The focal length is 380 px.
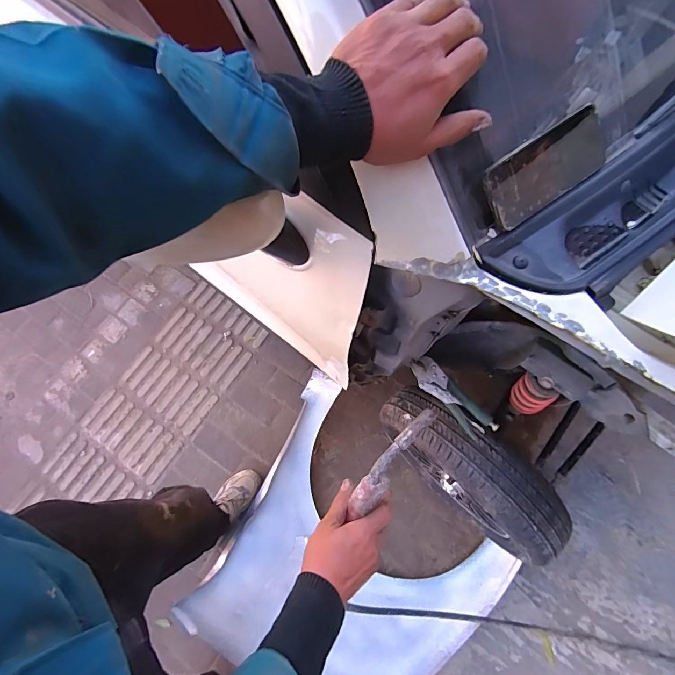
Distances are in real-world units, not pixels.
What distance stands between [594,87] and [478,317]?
0.571 metres

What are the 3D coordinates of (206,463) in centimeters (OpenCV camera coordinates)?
(-46.3, 44.4, 133.5)

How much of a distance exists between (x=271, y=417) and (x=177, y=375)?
41.0 cm

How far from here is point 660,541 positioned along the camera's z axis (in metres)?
1.089

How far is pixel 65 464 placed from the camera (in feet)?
4.456

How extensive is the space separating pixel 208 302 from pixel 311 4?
1164mm

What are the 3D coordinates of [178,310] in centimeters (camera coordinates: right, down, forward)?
(-65.1, -11.0, 154.2)

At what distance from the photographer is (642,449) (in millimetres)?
1202

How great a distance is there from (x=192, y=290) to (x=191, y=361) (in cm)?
30.1

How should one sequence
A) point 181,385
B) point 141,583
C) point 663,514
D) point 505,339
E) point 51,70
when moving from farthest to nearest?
point 181,385
point 663,514
point 505,339
point 141,583
point 51,70

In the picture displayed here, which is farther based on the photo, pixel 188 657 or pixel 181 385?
pixel 181 385

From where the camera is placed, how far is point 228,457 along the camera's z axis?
52.78 inches

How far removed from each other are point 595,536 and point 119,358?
175.4 centimetres

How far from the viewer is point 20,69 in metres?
0.183

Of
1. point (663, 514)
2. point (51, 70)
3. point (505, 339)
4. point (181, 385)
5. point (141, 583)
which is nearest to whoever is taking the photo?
point (51, 70)

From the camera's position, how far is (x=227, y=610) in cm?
107.2

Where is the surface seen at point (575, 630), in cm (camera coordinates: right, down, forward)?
(66.2, 81.5, 105.2)

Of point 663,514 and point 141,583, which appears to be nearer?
point 141,583

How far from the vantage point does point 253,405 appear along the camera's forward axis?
55.24 inches

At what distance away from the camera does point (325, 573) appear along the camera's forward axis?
45.4cm

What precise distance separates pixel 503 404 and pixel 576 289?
0.661 m

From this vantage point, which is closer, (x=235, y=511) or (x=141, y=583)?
(x=141, y=583)

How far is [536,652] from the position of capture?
1055 millimetres
